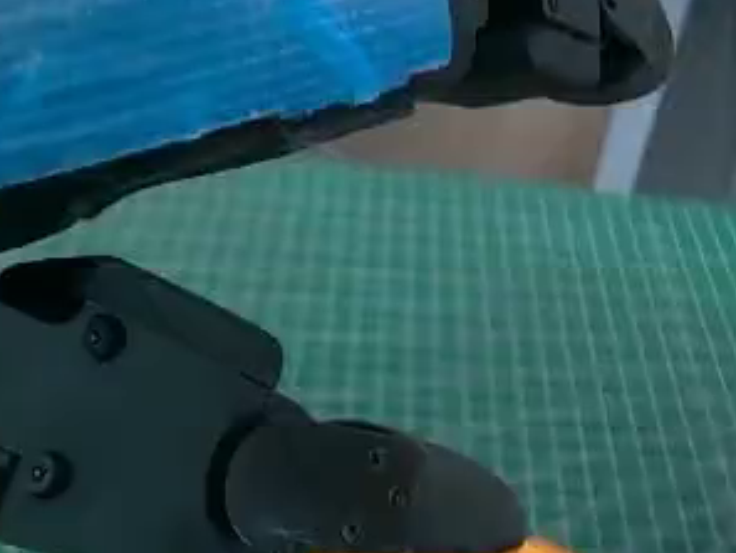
The spot at (323, 212) to the spot at (514, 318), how far? I need it in cm. 10.3
What's nearer the camera in this picture, the spot at (355, 393) or the spot at (323, 212)? spot at (355, 393)
What is the depth value of the spot at (573, 338)? I need it in cm. 39.3
Distance, the spot at (573, 338) to the spot at (164, 256)? I need it in cm. 16.8
Compute the depth of the spot at (722, 296) in camera coordinates. I need it in cm. 43.2
